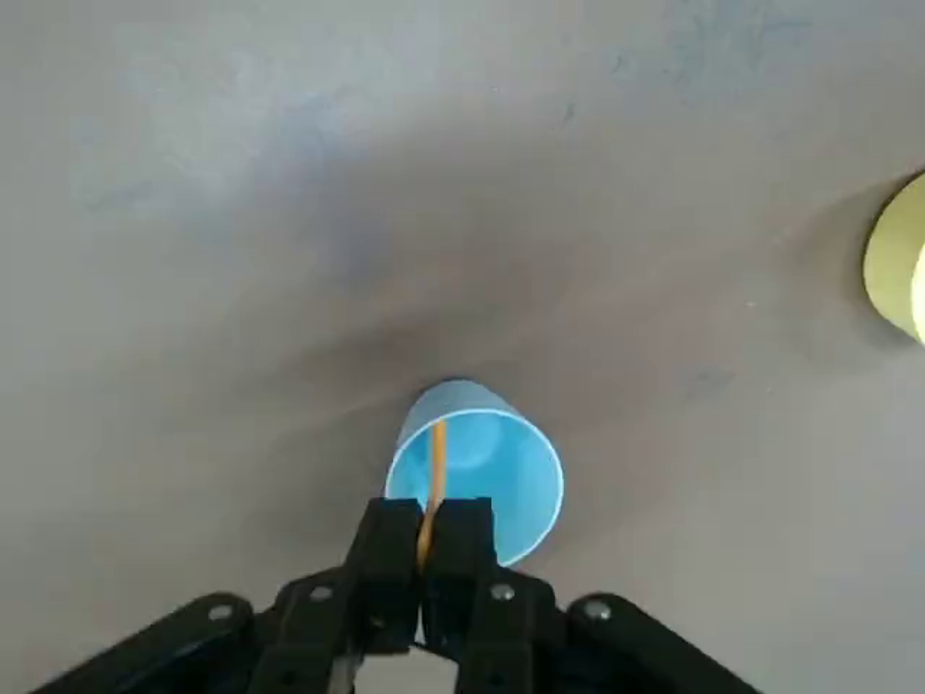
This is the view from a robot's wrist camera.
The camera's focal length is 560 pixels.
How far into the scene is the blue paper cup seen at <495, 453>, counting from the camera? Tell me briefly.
About 0.315 m from the camera.

